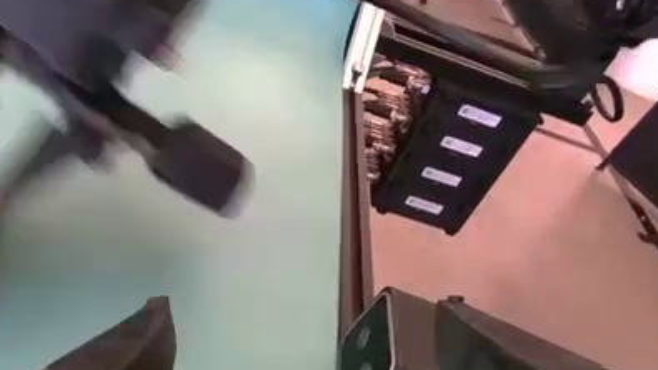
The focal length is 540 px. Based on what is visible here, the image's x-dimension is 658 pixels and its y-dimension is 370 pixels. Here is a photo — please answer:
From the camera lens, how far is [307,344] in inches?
9.57

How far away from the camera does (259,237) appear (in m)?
0.288

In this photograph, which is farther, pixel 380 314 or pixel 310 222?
pixel 310 222

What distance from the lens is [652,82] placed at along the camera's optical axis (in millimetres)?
3575

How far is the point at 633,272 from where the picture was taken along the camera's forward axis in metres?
2.229

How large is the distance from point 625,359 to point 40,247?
195.2cm

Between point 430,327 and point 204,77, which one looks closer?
point 430,327

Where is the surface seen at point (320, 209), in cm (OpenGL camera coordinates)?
(-0.6, -1.5, -32.9)

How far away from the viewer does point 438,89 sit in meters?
0.606

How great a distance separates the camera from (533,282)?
192.1cm

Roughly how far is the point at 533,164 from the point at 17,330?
2.702 m

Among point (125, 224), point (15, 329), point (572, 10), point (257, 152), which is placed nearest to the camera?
point (15, 329)

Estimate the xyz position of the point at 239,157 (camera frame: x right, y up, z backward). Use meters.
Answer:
(-0.037, 0.011, -0.219)

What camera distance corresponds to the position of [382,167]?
0.668 m

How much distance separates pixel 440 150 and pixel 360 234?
34.3 cm

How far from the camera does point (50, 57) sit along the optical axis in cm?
16.0

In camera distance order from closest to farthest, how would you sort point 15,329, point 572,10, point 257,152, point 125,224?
point 15,329 < point 125,224 < point 257,152 < point 572,10

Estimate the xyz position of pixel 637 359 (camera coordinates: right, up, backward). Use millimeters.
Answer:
(971, -558, -1805)

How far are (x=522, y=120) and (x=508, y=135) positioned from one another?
0.021 m

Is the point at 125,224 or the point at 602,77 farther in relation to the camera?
the point at 602,77

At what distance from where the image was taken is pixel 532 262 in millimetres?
2010

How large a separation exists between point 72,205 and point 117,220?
0.076 ft

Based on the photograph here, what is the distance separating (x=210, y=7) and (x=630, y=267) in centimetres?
221.0
